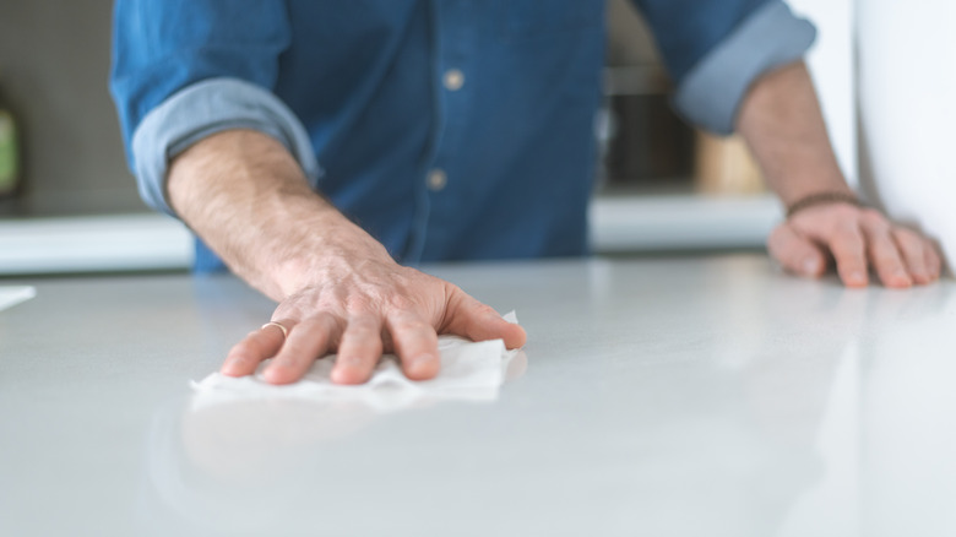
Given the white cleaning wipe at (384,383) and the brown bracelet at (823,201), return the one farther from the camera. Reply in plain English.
Measured from the camera, the farther of the white cleaning wipe at (384,383) and the brown bracelet at (823,201) is the brown bracelet.

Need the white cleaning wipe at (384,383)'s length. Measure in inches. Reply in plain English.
The true length of the white cleaning wipe at (384,383), not its pixel size, is 7.1 in.

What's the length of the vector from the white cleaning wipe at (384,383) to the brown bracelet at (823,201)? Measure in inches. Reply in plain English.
The 3D distance between the white cleaning wipe at (384,383) and the brown bracelet at (823,201) comes to 21.7 in.

